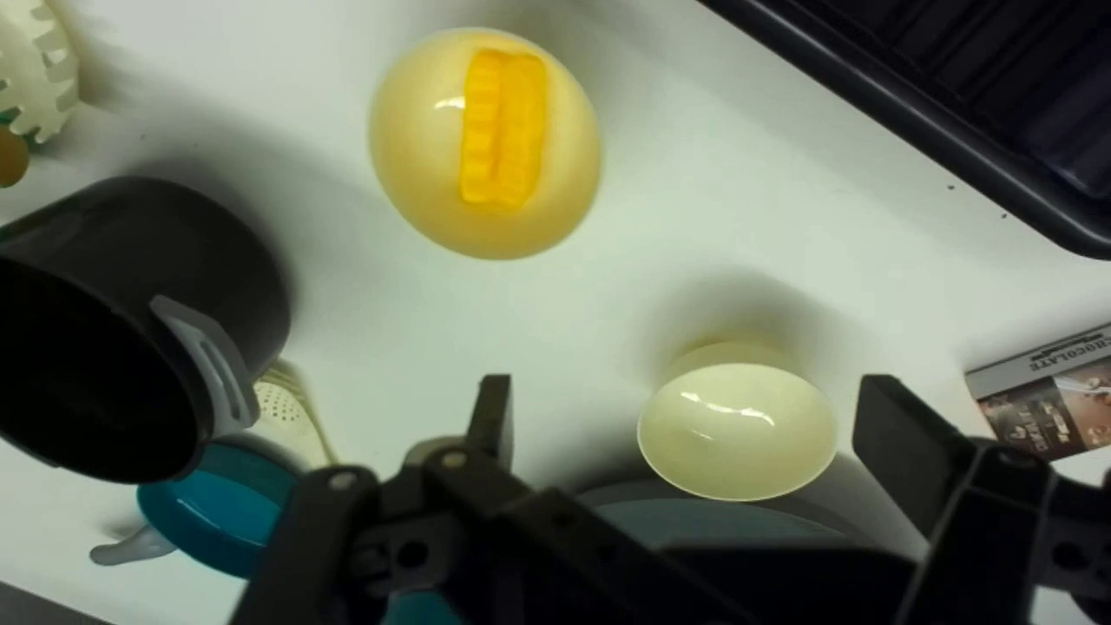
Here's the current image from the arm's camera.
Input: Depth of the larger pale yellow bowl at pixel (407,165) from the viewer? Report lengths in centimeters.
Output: 23.5 cm
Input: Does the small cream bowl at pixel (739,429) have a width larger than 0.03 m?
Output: yes
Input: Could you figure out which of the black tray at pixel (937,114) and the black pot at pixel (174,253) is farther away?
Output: the black pot
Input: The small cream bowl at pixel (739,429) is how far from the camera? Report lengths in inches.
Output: 11.9 in
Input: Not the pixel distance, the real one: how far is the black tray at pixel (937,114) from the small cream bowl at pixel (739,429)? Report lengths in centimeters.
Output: 16.3 cm
